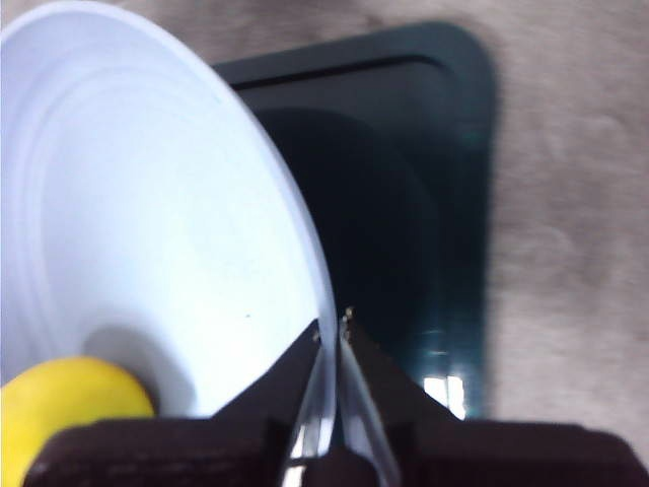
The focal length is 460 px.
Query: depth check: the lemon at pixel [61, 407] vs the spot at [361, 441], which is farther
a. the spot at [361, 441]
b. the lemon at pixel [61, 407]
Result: b
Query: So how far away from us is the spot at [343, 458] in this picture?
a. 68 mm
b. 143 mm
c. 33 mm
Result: a
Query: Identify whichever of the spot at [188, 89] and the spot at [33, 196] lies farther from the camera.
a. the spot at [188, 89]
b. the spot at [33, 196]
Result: b
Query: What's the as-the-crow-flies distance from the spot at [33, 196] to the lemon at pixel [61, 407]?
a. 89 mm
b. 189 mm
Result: a
